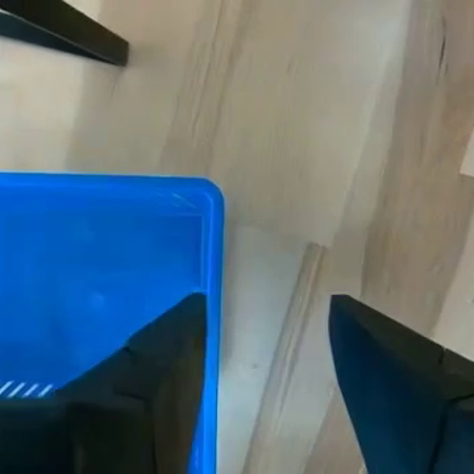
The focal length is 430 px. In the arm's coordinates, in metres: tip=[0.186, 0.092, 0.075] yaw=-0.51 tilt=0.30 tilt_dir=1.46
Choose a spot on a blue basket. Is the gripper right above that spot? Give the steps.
Blue basket: at (4, 270)
Where the gripper would land: (283, 267)
Offset right in the picture: about -0.138 m
Offset up in the picture: about -0.003 m
Picture right, in the arm's axes = (cos(yaw), sin(yaw)) = (cos(-0.51), sin(-0.51)) = (0.873, -0.488)
Picture up, in the arm's axes = (-sin(yaw), cos(yaw)) = (0.488, 0.873)
Move = offset right * picture right + offset up * picture up = -0.138 * (0.873, -0.488) + (-0.003) * (0.488, 0.873) = (-0.122, 0.065) m
New position = tip + move = (0.186, 0.092) + (-0.122, 0.065) = (0.064, 0.157) m
Distance to move = sqrt((-0.122)^2 + 0.065^2) = 0.138 m
Lined up (within 0.02 m)? 0.138 >= 0.02, so no
